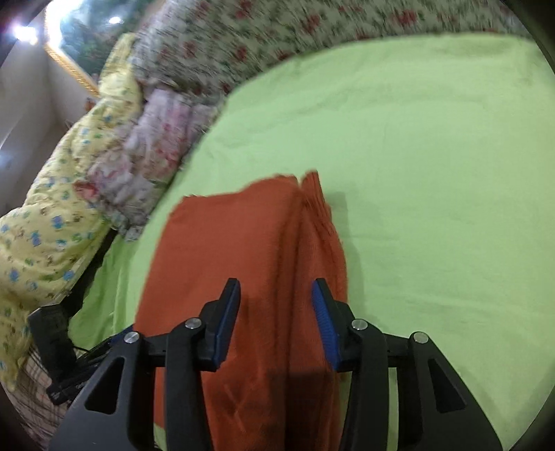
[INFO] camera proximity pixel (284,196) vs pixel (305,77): pixel (284,196)
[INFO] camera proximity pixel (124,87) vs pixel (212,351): pixel (212,351)
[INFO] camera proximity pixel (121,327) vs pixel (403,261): pixel (403,261)
